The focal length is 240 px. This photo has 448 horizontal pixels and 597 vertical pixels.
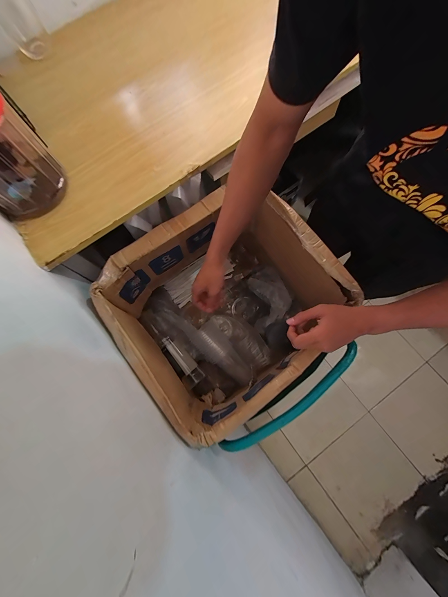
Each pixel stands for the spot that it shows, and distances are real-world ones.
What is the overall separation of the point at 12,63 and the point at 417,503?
2070 mm

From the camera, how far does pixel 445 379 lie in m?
1.181

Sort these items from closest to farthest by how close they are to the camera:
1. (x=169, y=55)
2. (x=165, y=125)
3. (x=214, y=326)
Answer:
(x=165, y=125), (x=169, y=55), (x=214, y=326)

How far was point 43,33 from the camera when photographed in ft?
1.914

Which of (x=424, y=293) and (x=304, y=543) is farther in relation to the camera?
(x=304, y=543)

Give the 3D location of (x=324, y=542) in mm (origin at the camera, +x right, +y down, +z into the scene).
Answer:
(417, 1014, 997)

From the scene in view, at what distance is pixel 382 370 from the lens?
127.8 centimetres

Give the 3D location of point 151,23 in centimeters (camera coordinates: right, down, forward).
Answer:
(-17.7, -66.8, 58.3)

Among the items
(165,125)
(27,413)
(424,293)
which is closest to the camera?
(27,413)

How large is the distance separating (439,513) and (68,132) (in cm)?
197.5

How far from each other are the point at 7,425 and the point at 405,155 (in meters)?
0.614

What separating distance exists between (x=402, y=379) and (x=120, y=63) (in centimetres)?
161.0

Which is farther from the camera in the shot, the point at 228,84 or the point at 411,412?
the point at 411,412

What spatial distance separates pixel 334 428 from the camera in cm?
118.2

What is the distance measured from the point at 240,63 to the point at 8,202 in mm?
564

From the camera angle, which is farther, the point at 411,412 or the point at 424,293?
the point at 411,412

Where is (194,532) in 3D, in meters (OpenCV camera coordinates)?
(-0.128, 1.008, 1.033)

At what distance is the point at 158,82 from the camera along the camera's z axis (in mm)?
540

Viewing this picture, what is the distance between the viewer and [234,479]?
47.40 inches

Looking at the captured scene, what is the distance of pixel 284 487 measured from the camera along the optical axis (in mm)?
1137

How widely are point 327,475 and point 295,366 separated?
1.009 m

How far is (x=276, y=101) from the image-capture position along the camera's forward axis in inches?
12.78

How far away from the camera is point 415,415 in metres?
1.150
